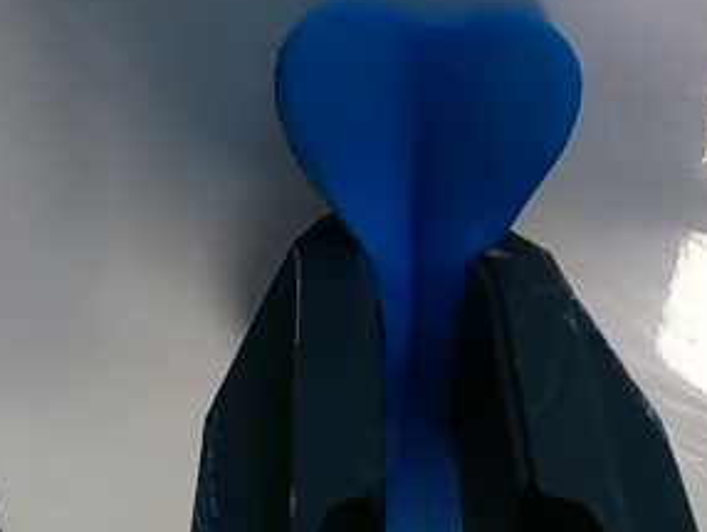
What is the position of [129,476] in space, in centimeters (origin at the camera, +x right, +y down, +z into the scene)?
(-3.9, 3.7, 17.4)

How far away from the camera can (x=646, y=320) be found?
5.90 inches

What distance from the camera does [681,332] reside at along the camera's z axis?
0.493ft

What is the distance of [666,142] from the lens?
136 mm

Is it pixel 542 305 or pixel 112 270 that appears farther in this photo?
pixel 112 270

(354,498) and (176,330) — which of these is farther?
(176,330)

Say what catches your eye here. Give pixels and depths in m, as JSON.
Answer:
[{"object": "blue eraser", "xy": [428, 120], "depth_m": 0.112}]

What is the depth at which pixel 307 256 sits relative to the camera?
0.356ft

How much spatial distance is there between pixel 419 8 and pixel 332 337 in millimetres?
53

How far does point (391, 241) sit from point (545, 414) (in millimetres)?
30

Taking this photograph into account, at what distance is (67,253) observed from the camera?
0.153 metres

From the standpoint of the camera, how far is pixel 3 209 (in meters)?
0.150

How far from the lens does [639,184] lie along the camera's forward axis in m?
0.139

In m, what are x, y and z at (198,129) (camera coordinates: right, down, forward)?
(-0.023, -0.020, 0.141)

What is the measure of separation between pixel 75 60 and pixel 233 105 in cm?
2.4

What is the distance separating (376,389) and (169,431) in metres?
0.085

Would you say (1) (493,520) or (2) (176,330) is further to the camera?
(2) (176,330)

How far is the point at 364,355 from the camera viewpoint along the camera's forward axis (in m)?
0.096
